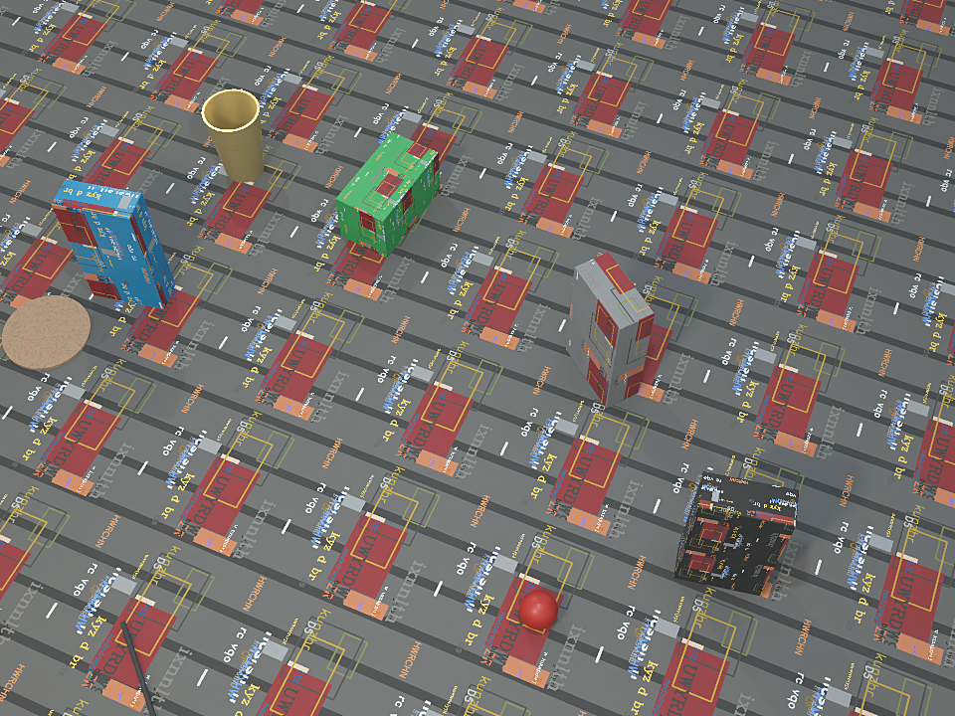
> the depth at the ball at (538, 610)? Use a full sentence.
The ball at (538, 610) lies at roughly 1.22 meters from the camera.
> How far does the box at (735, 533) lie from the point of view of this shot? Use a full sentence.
From where the picture was taken, the box at (735, 533) is about 1.16 meters away.
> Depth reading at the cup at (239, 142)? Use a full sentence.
From where the picture was taken, the cup at (239, 142) is about 1.49 meters away.
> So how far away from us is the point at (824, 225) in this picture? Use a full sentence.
The point at (824, 225) lies at roughly 1.53 meters from the camera.
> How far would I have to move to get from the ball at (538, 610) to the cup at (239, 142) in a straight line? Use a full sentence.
The direct distance between the ball at (538, 610) and the cup at (239, 142) works out to 0.68 meters.
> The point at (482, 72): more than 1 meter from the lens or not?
yes
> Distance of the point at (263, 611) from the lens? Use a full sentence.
From where the picture was taken, the point at (263, 611) is about 1.26 meters away.
